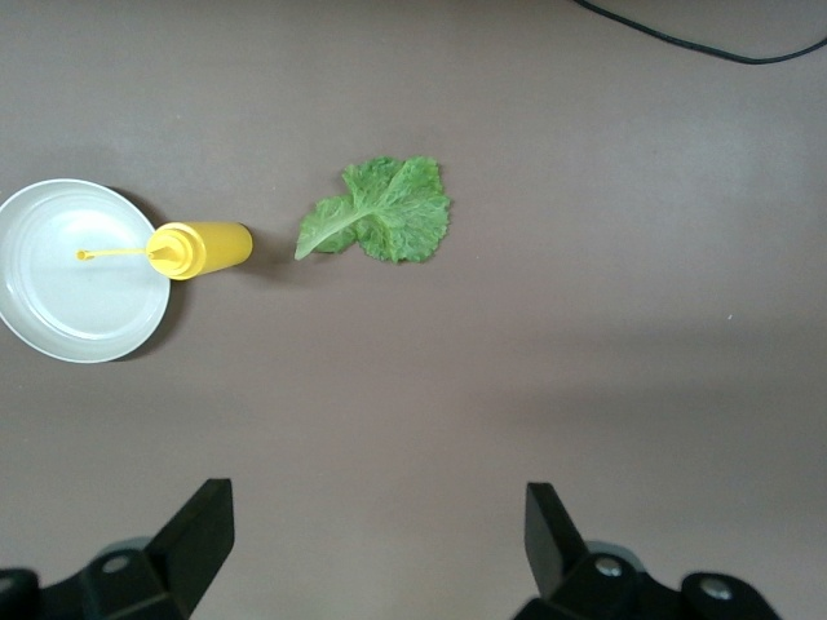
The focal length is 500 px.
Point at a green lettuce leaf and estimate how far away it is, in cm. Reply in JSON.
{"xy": [377, 211], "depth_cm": 52.0}
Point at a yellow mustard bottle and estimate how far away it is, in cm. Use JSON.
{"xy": [200, 249], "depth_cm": 41.8}
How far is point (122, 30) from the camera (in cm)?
51.5
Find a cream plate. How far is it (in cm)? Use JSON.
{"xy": [53, 284], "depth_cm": 55.2}
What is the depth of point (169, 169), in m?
0.538
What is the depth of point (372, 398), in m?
0.580
